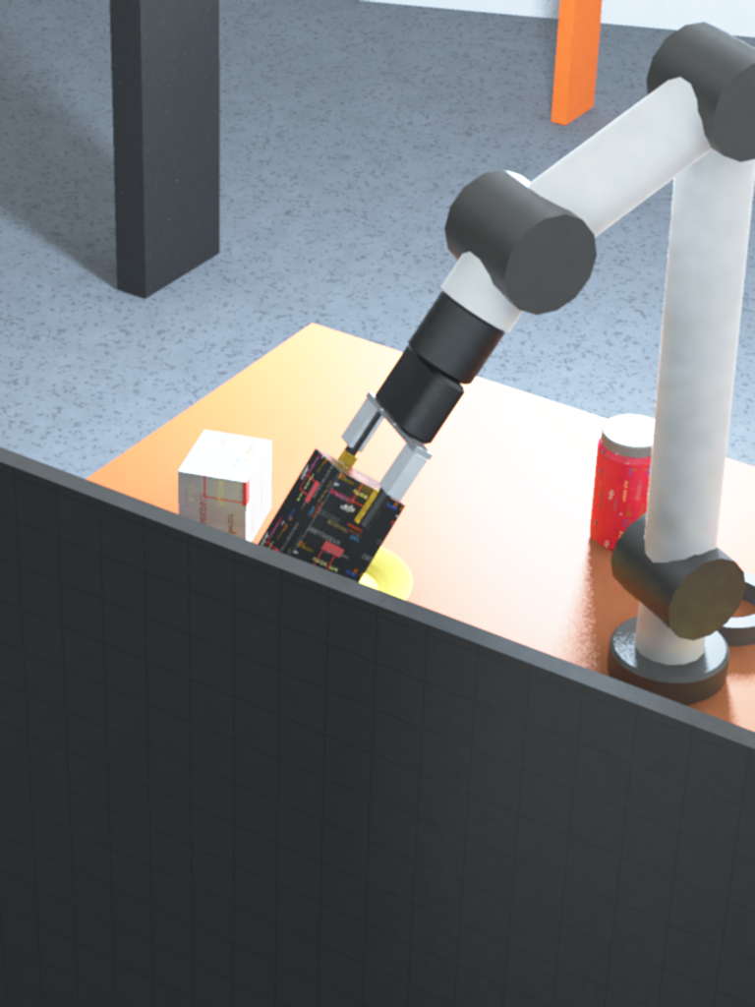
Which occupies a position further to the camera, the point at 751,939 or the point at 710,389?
the point at 710,389

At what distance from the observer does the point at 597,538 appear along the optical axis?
2684mm

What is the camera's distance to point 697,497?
2.34 metres

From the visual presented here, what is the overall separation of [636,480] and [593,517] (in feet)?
0.27

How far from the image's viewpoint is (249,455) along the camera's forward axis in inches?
104.76

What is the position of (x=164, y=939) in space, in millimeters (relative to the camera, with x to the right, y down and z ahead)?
(-206, 423, 2382)

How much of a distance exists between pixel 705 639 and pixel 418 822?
0.47 meters

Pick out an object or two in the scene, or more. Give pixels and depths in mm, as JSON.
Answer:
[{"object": "box", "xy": [226, 483], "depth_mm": 2622}]

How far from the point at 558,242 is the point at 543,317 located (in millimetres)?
2594

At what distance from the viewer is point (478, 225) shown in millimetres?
2094

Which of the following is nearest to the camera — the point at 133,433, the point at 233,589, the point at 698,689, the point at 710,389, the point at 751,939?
the point at 751,939

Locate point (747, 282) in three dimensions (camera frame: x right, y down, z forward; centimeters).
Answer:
(72.5, -43.2, 481.3)

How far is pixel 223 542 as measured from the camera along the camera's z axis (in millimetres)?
2104

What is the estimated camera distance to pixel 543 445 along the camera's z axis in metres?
2.87

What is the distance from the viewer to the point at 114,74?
4460mm

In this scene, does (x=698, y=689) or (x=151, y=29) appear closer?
(x=698, y=689)

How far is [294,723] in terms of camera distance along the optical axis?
7.045ft

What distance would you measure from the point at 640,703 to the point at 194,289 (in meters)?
2.90
